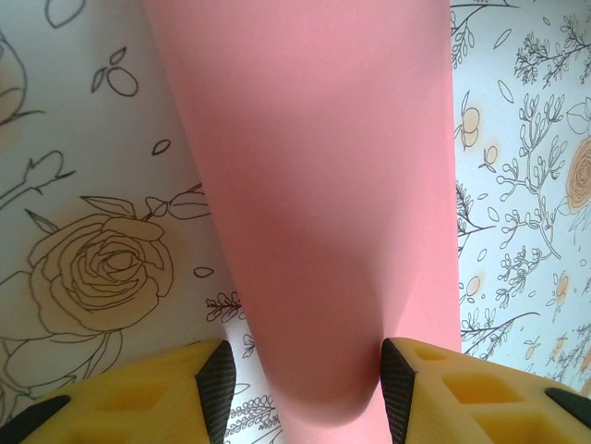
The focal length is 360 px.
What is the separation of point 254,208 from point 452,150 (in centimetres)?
7.7

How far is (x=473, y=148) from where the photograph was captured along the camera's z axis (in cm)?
12.9

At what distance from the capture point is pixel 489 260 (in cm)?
15.4

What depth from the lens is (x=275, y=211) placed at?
0.276 feet

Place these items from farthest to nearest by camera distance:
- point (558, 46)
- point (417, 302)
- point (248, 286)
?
point (558, 46) → point (417, 302) → point (248, 286)

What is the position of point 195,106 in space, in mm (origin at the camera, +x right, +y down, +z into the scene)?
(-21, -24, 73)

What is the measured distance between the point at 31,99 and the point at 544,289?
0.753 feet

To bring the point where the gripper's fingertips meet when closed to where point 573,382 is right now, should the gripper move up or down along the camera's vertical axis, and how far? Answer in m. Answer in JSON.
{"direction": "down", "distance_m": 0.082}

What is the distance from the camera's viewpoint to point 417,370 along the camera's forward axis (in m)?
0.070

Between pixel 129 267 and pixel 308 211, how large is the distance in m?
0.042

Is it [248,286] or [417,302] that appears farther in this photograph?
[417,302]

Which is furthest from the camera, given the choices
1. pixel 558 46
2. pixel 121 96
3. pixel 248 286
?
pixel 558 46

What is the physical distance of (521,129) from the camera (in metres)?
0.143

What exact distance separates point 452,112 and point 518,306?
4.62 inches

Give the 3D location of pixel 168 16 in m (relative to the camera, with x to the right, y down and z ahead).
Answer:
(-0.025, -0.039, 0.067)

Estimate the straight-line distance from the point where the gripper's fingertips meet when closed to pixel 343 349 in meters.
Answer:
0.013

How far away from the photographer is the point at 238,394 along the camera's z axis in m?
0.099

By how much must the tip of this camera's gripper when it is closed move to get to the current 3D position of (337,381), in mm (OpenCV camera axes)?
(9, 11, 9)

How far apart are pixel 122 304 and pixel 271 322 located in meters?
0.036

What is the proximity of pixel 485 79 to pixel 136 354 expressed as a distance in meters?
0.136

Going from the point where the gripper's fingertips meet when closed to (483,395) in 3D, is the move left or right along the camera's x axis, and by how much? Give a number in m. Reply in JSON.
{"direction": "right", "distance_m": 0.034}

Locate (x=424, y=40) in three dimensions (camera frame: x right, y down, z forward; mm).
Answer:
(35, -51, 99)

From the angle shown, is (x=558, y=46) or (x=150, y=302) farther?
(x=558, y=46)

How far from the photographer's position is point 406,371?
0.073 meters

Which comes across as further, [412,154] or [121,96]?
[412,154]

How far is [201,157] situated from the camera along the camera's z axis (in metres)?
0.077

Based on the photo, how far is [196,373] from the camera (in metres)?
0.071
